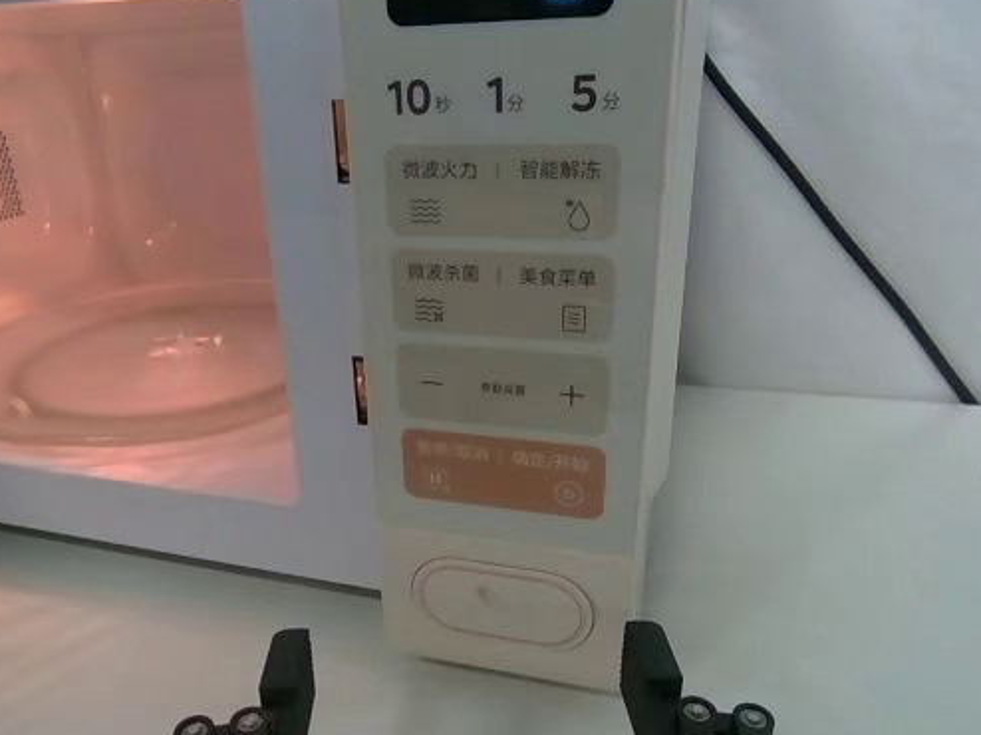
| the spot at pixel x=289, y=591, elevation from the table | 0.0 cm |
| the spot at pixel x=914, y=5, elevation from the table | 21.8 cm |
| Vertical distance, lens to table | 20.8 cm |
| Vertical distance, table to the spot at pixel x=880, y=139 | 15.3 cm |
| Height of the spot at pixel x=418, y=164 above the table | 18.0 cm |
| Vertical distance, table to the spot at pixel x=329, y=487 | 7.9 cm |
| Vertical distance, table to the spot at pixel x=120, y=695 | 0.0 cm |
